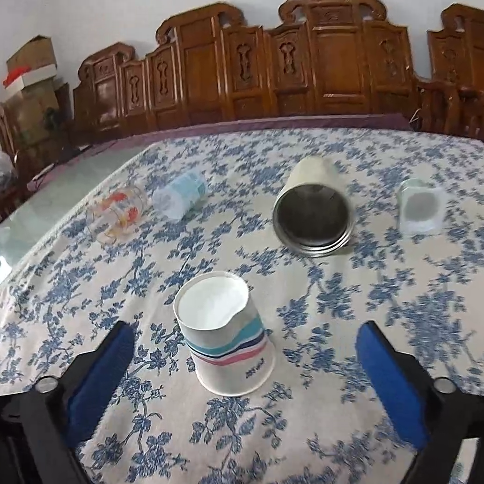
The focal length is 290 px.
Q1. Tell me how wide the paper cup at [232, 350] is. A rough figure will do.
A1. 5 centimeters

